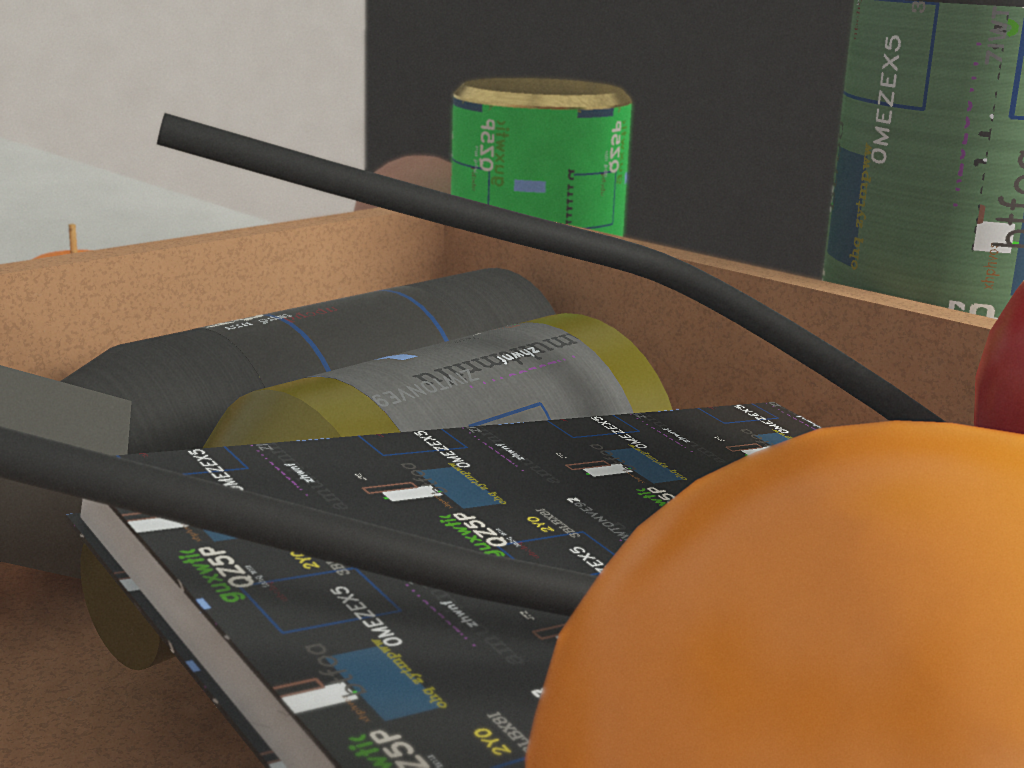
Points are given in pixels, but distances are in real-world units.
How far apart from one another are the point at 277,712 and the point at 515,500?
8.3 cm

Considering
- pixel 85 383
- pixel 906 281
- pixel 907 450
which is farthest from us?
pixel 906 281

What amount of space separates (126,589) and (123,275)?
0.630ft

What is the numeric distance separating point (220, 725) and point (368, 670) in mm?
111

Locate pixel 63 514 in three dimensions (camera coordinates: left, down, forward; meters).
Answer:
(0.091, 0.027, 0.268)

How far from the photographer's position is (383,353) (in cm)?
37.5

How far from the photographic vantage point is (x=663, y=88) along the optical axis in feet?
8.79

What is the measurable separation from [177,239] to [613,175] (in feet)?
0.65

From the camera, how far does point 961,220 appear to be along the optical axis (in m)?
0.36

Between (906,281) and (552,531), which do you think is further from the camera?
(906,281)

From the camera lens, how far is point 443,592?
21.4 centimetres

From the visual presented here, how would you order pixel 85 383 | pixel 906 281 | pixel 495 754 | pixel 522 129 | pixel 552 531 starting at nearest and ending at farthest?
pixel 495 754 → pixel 552 531 → pixel 85 383 → pixel 906 281 → pixel 522 129

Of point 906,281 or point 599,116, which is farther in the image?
point 599,116

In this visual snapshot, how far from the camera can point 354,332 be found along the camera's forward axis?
375mm

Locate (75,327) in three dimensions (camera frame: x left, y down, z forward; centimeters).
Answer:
(12.6, -1.6, 38.0)

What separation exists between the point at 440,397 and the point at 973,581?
0.671 feet

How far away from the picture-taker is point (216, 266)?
410mm

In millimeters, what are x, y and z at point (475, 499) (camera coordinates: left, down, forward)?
(7, 22, 250)

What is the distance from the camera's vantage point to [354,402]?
0.29m

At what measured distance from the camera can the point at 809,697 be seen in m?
0.10

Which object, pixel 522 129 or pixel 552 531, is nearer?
pixel 552 531

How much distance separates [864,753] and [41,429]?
0.21 m

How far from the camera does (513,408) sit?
1.009ft
